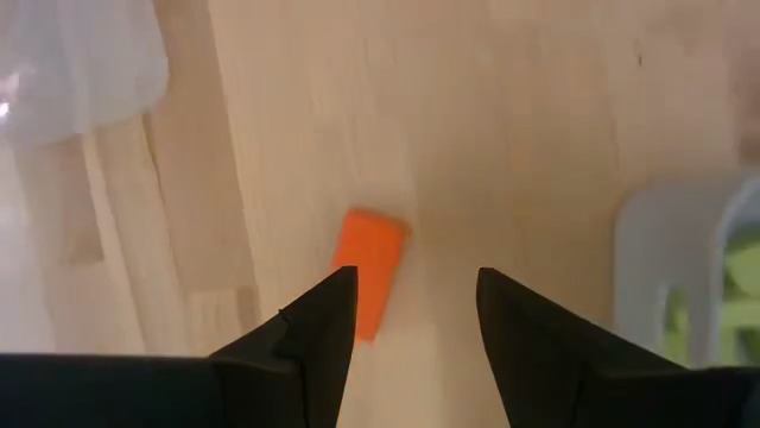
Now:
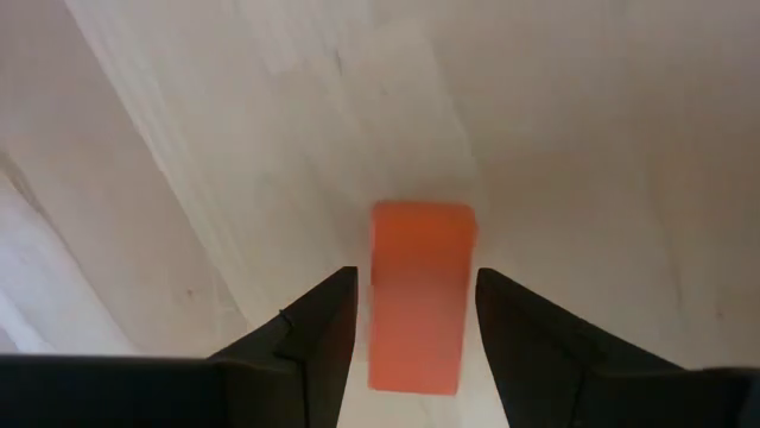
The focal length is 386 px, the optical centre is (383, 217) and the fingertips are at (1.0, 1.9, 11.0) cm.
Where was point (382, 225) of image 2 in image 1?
[351, 224]
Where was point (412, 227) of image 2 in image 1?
[367, 226]
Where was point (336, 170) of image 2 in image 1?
[335, 185]
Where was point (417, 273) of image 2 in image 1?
[363, 256]
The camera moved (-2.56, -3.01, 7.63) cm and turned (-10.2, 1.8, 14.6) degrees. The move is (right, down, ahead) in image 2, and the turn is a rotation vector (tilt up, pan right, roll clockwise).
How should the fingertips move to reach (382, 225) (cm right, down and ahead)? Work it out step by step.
Same point in image 1: (351, 224)
Lens distortion: small
Without the rotation = (351, 224) rotated by (10.2, -1.8, -14.6) degrees = (332, 165)
Disparity in y = 165 − 225 = -60 px
Pixels from centre = 165 − 217 = -52 px
Depth = (focal length × move down − pixels from centre × move ahead) / disparity = (386 × (-3.01) − (-52) × 7.63) / (-60) = (-1161.86 − (-396.76)) / (-60) = -765.1 / (-60) = 12.8 cm
Right of the camera = (x − centre x) × depth / focal length = (382 − 383) × 12.8 / 386 = 0.0 cm
Down from the camera = (y − centre y) × depth / focal length = (225 − 217) × 12.8 / 386 = 0.3 cm
Offset = (right, down, depth) − fingertips = (0.0, 0.3, 12.8) − (1.0, 1.9, 11.0) = (-1.0, -1.6, 1.8) cm
Would closing now pinch that exact spot? no
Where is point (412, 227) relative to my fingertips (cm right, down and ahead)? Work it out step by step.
Same point in image 1: (367, 226)
Lens distortion: small
Without the rotation = (367, 226) rotated by (10.2, -1.8, -14.6) degrees = (349, 163)
Disparity in y = 163 − 227 = -64 px
Pixels from centre = 163 − 217 = -54 px
Depth = (focal length × move down − pixels from centre × move ahead) / disparity = (386 × (-3.01) − (-54) × 7.63) / (-64) = (-1161.86 − (-412.02)) / (-64) = -749.84 / (-64) = 11.7 cm
Right of the camera = (x − centre x) × depth / focal length = (412 − 383) × 11.7 / 386 = 0.9 cm
Down from the camera = (y − centre y) × depth / focal length = (227 − 217) × 11.7 / 386 = 0.3 cm
Offset = (right, down, depth) − fingertips = (0.9, 0.3, 11.7) − (1.0, 1.9, 11.0) = (-0.1, -1.6, 0.7) cm
Would closing now pinch that exact spot? maybe
